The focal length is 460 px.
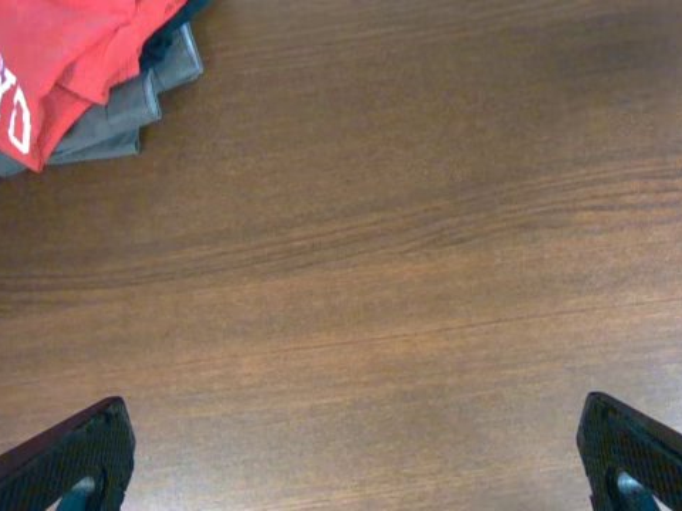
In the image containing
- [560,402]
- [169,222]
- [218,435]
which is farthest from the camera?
[169,222]

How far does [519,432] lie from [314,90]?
1.009 feet

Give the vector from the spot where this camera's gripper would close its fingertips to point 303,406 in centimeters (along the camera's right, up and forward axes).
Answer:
(-3.0, -7.8, 24.6)

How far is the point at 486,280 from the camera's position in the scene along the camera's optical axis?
1.114 feet

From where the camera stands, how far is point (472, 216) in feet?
1.145

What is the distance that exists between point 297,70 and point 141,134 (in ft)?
0.470

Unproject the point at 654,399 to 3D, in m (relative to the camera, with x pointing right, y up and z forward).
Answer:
(0.219, -0.101, 0.311)

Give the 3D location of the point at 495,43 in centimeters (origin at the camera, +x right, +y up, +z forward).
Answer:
(12.6, 17.4, 37.1)

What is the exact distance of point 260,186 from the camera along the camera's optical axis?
375 mm

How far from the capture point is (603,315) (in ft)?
1.064

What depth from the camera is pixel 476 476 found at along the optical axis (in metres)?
0.318

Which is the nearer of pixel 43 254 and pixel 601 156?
pixel 601 156

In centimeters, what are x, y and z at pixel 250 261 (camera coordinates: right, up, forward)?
(-7.0, -0.5, 36.5)

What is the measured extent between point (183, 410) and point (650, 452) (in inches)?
13.34

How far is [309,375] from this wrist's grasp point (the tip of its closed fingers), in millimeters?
257

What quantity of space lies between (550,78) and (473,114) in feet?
0.222

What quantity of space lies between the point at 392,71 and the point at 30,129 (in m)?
0.276

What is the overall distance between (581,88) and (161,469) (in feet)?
1.431

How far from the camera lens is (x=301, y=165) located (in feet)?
1.226

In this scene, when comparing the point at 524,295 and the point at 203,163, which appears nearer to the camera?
the point at 524,295

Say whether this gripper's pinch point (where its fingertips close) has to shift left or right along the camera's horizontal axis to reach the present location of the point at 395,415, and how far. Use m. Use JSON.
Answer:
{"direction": "right", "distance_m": 0.037}

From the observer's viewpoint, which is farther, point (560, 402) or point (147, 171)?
point (147, 171)

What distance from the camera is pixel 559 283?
0.332 meters

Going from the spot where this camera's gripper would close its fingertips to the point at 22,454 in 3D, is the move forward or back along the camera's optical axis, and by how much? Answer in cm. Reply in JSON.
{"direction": "back", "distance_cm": 2.5}

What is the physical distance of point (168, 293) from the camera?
0.370 meters

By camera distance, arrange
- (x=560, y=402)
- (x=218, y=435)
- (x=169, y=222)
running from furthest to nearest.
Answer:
1. (x=169, y=222)
2. (x=218, y=435)
3. (x=560, y=402)

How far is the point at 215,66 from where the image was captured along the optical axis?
1.311ft
